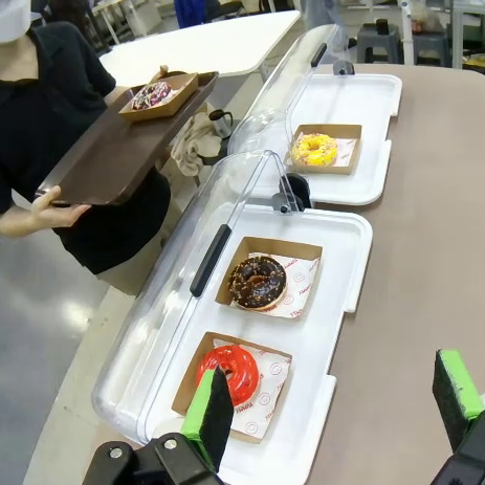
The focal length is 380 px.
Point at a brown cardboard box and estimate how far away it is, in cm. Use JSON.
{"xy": [251, 245], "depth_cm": 64.4}
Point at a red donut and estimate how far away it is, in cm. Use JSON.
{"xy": [236, 360], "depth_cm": 50.9}
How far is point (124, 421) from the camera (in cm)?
35.2
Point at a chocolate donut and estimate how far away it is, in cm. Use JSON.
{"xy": [257, 285], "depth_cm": 58.4}
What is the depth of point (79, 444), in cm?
131.1
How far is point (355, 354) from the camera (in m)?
0.520
